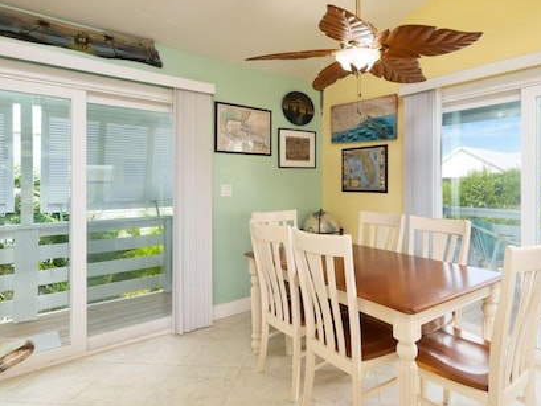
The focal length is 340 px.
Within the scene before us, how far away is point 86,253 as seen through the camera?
2.77 metres

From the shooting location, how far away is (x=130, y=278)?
3.13m

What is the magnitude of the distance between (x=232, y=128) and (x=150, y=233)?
1189 mm

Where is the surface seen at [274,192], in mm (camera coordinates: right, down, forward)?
(66, -121, 3571)

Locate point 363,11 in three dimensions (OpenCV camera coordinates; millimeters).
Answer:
(796, -1638, 2685)

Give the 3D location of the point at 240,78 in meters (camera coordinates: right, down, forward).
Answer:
(-0.28, -1.22, 3.27)

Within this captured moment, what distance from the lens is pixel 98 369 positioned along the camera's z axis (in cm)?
255

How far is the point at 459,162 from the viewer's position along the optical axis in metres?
2.63

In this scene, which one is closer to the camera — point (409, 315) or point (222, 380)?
point (409, 315)

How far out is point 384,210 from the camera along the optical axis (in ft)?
10.4

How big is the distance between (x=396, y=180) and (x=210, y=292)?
1.97 m

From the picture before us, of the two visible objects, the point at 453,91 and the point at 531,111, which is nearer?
the point at 531,111

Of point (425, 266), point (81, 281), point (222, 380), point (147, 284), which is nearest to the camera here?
point (425, 266)

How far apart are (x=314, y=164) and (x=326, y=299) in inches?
92.1

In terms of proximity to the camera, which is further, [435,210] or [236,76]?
[236,76]

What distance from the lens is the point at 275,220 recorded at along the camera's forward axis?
2762 millimetres

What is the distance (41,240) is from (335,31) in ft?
8.19

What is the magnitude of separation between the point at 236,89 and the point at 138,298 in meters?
2.09

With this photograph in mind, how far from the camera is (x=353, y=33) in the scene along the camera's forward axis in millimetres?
1387

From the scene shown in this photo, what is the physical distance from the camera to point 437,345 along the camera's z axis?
1604mm

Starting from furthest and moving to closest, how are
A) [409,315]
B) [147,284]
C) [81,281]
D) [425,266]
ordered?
[147,284] > [81,281] > [425,266] > [409,315]

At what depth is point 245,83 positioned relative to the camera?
3303 mm

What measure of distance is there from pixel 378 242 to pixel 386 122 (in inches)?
46.2
